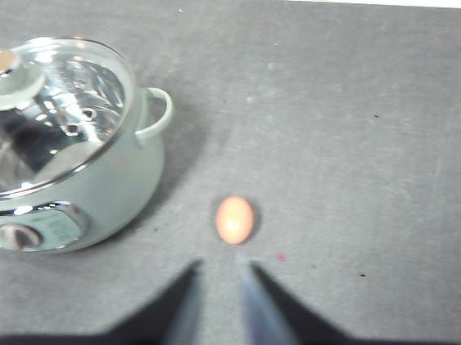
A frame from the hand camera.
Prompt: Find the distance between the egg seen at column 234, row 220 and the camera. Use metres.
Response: 0.416 m

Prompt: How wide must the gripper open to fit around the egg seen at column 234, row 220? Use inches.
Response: 1.7 in

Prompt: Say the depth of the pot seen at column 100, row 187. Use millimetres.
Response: 377 mm

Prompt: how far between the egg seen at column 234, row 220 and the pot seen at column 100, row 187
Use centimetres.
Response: 14.8 cm

